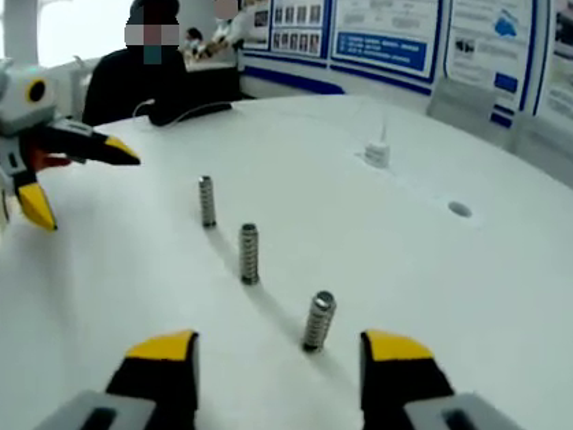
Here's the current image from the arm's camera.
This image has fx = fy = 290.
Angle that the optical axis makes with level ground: 34 deg
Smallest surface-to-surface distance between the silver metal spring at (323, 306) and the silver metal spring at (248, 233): 68 millimetres
